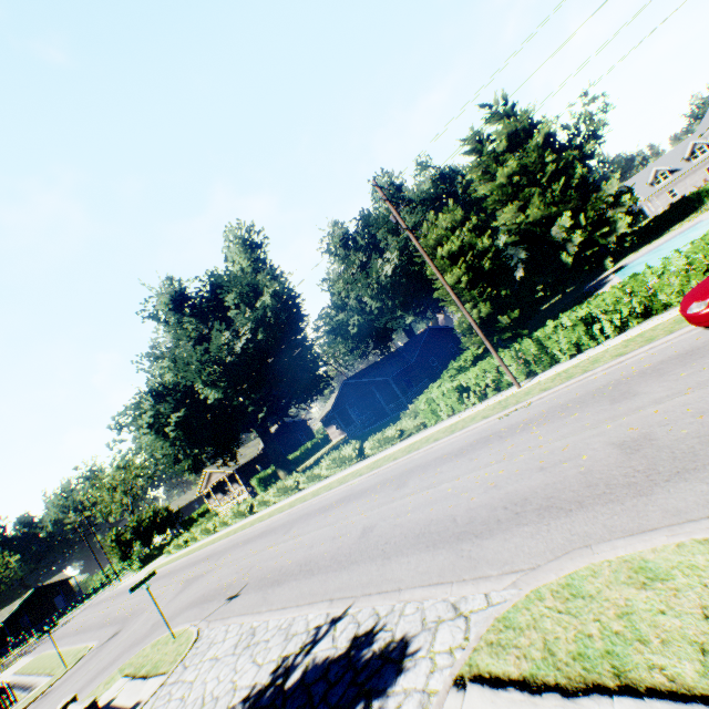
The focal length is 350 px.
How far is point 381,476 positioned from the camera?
55.7 ft

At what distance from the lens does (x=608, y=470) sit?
6.95m

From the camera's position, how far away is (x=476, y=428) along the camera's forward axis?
1488 cm

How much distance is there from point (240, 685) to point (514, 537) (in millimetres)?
6752

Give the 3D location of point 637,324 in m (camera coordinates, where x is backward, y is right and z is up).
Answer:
(-14.30, 11.42, 1.23)

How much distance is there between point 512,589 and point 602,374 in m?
8.98

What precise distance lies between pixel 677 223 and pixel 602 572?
51825 mm

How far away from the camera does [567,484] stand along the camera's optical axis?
732 centimetres

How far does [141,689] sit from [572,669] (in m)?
13.0

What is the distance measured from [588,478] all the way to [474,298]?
2224 centimetres

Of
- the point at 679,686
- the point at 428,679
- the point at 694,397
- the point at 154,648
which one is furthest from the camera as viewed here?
the point at 154,648

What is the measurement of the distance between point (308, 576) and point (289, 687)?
4505 millimetres

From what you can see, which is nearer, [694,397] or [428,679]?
[428,679]

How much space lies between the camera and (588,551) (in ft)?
17.8

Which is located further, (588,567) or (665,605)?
(588,567)

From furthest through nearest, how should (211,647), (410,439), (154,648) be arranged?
(410,439) → (154,648) → (211,647)

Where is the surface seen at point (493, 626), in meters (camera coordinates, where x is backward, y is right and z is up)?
(-5.10, 2.00, -3.91)

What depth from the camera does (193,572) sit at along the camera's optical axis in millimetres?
23906

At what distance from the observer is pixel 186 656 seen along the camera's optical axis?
437 inches

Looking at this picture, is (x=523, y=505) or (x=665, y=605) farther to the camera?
(x=523, y=505)

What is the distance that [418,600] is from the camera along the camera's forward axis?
22.2 ft

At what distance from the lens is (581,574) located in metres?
5.01

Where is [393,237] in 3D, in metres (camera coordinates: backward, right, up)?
(-47.16, 5.23, 15.55)
